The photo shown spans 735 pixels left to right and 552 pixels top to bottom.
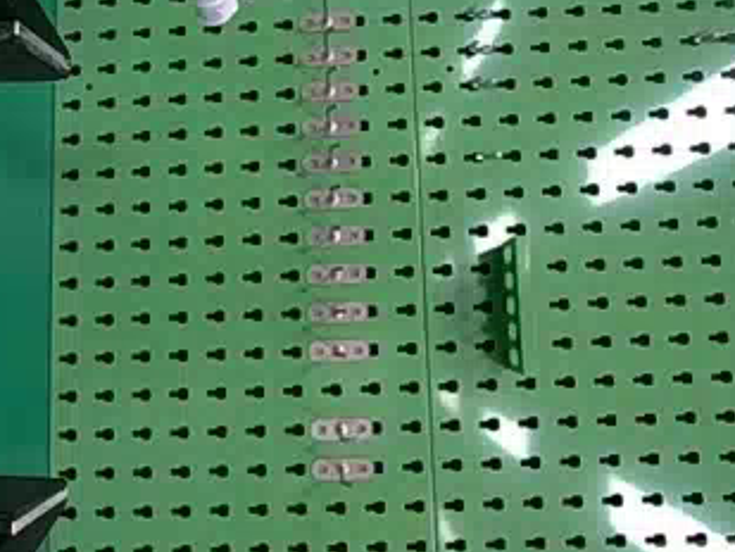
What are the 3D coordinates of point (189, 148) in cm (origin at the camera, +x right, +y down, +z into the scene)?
(-24.4, -17.4, 68.3)

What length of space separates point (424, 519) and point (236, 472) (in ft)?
0.811

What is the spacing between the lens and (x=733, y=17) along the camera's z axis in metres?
0.734

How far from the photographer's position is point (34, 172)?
24.85 inches

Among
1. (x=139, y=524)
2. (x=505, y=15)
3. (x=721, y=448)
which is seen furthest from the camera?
(x=505, y=15)

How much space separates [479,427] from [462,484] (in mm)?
76

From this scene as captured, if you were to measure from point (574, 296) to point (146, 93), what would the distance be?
63.7 centimetres

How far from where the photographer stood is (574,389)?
680 mm

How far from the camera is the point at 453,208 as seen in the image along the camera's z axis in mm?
693

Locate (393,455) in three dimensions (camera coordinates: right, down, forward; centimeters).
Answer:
(3.2, 23.0, 66.1)

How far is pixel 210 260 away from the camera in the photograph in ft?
2.201

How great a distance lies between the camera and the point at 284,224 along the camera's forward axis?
0.680 meters

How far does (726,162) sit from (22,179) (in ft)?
2.992

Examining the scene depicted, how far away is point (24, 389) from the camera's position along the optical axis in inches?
23.56

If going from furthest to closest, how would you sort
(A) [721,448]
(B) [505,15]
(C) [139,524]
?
(B) [505,15]
(A) [721,448]
(C) [139,524]

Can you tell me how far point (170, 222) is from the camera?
67.3 centimetres

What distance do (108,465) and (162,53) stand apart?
563mm

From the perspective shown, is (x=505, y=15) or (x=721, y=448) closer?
(x=721, y=448)

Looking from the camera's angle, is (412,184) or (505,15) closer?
(412,184)

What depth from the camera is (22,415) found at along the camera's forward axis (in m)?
0.591

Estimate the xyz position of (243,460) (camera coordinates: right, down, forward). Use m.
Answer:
(-0.161, 0.239, 0.651)

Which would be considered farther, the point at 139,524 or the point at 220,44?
the point at 220,44

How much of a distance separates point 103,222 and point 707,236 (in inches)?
31.57
